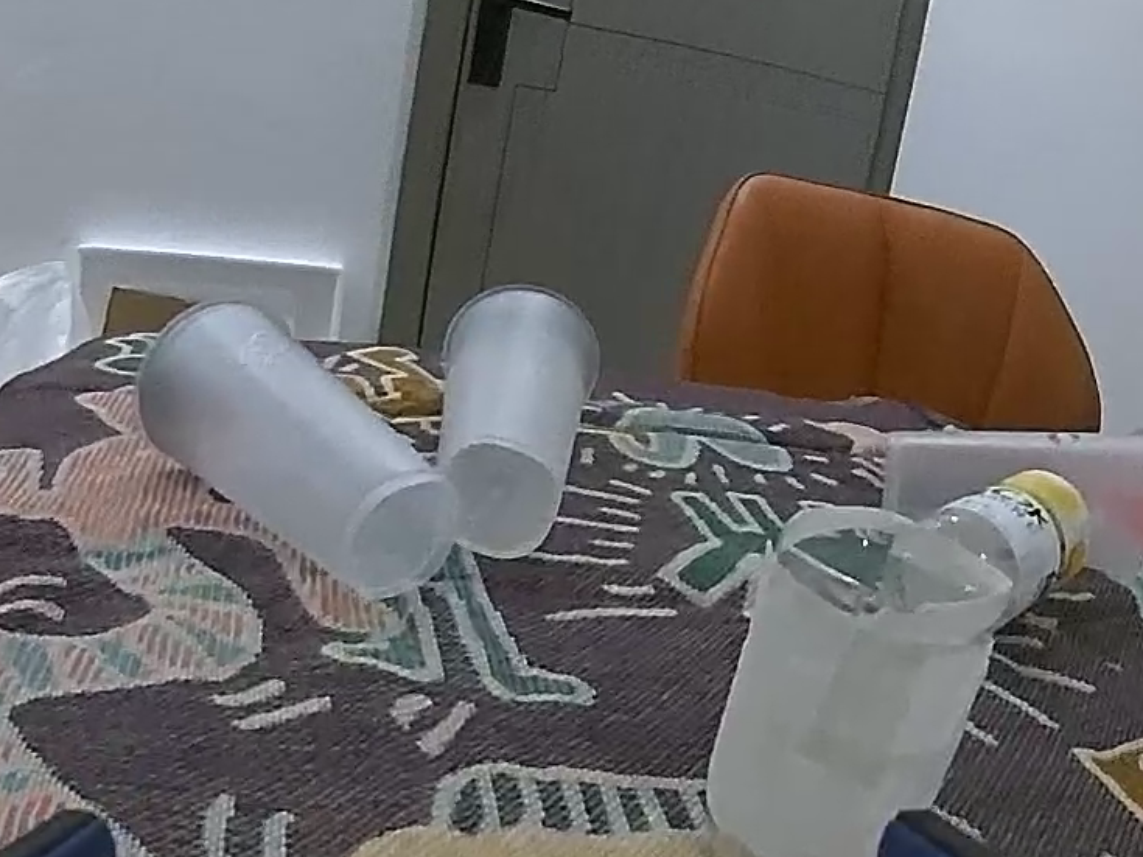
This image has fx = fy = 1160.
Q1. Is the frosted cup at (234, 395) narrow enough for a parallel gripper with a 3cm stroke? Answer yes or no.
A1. No.

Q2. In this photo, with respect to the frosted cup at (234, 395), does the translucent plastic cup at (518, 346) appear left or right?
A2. Right.

